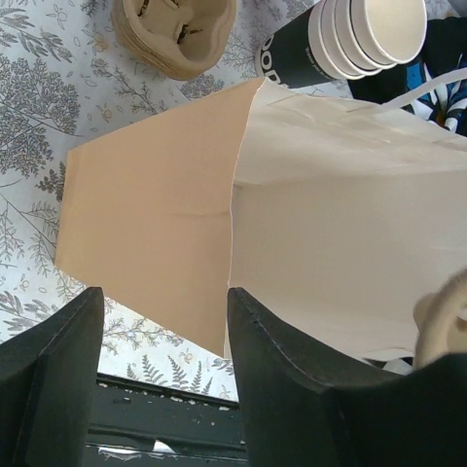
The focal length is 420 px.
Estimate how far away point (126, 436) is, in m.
0.44
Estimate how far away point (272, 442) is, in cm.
8.1
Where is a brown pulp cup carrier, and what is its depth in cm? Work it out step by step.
Location: (200, 23)
Opposite edges: (118, 39), (227, 39)
Size in pixels = 227 - 118 = 109 px
Actual size ≈ 10.1 cm
Depth = focal length * actual size / size in pixels = 420 * 10.1 / 109 = 38.9 cm
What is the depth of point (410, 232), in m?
0.28
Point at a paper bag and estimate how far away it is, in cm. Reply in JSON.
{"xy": [304, 198], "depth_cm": 33.7}
